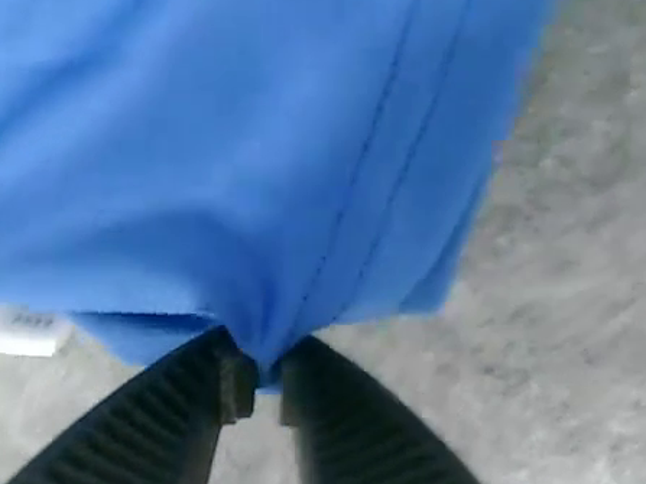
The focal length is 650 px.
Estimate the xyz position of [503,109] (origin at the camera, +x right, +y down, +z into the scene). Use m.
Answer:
(0.030, -0.022, 0.109)

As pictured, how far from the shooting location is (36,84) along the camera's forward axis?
0.390 feet

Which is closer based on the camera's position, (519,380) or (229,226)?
(229,226)

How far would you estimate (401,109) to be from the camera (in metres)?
0.110

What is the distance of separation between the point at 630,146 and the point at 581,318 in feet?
0.132

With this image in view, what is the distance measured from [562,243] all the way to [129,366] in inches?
4.18

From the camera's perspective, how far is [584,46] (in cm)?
10.5

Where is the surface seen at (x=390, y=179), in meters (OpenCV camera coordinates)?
(0.012, -0.011, 0.118)

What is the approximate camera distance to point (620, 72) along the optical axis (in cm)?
10.7

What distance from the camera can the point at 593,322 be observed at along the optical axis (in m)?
0.139

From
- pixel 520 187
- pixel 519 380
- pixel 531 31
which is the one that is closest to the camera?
pixel 531 31

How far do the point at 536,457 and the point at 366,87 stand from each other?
0.108 meters

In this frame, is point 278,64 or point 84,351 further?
point 84,351

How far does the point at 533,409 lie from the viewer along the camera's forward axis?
15.6 centimetres

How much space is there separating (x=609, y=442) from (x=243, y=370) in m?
0.094

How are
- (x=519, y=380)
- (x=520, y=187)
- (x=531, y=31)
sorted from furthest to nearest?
(x=519, y=380) > (x=520, y=187) > (x=531, y=31)

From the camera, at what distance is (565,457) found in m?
0.165

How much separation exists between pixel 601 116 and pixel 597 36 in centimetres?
1.4

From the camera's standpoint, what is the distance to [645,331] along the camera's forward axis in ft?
0.455

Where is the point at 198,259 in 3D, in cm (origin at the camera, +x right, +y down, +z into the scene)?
(-2.5, 0.3, 13.0)

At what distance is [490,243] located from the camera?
0.424ft

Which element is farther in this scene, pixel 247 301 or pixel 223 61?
pixel 247 301

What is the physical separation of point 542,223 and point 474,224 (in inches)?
0.51
